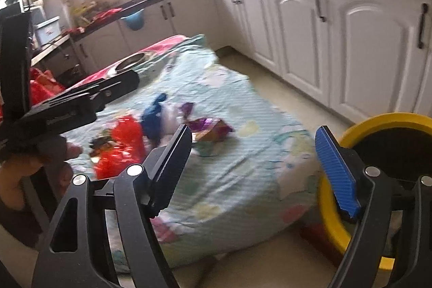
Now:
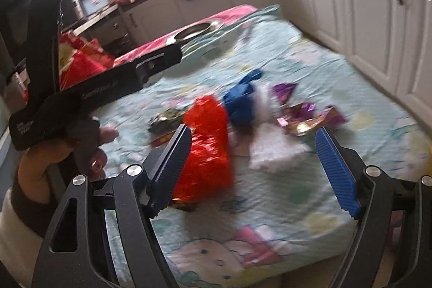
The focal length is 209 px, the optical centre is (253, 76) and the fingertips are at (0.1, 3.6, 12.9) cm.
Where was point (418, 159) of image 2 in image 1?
[299, 160]
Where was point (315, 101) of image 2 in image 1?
[212, 116]
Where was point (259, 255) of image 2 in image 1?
[161, 235]
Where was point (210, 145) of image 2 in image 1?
[126, 151]
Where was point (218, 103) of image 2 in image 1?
[134, 120]
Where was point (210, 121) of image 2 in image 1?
[128, 134]
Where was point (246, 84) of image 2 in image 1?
[155, 105]
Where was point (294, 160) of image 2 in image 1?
[188, 163]
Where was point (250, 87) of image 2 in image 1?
[159, 107]
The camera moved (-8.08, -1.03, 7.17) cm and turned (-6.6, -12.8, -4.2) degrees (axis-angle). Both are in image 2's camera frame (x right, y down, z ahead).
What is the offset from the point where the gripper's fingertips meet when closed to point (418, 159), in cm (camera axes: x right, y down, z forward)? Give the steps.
Match in image 1: (299, 160)
Lens distortion: too large to triangulate
Depth by eye ≈ 16.7 cm
Right of the camera ≈ 18.8 cm
Down from the camera ≈ 9.5 cm
From the fingertips = (right, down, depth) - fingertips = (18.8, 9.5, 16.7) - (0.1, 3.6, 12.9) = (18.7, 5.9, 3.8) cm
Would closing now pinch that exact spot? no
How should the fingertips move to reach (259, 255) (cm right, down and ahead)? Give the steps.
Match in image 1: (161, 235)
Lens distortion: large, but it mostly cancels out here
Corrected for the turn = (161, 235) rotated by (6.6, 12.8, 4.2) degrees = (208, 186)
Shift in y = 186 - 255 = -69 px
Pixels from centre = 186 - 76 = 110 px
Depth = (focal length · move down - pixels from centre · move ahead) / shift = (209 · (-1.03) - 110 · 7.17) / (-69) = (-215.27 - 788.7) / (-69) = -1003.97 / (-69) = 14.6 cm
Right of the camera ≈ 0.5 cm
Down from the camera ≈ 17.4 cm
From the fingertips = (right, down, depth) - fingertips = (0.5, 17.4, 14.6) - (0.1, 3.6, 12.9) = (0.4, 13.8, 1.7) cm
Would closing now pinch that exact spot? no
